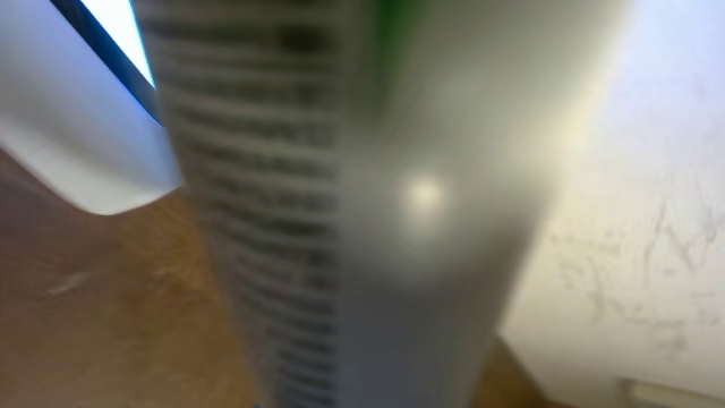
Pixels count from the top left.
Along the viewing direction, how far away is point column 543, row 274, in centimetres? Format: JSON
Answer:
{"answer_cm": 34.1}
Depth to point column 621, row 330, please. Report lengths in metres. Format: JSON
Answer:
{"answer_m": 0.375}
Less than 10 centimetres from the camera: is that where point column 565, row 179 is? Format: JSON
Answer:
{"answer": false}
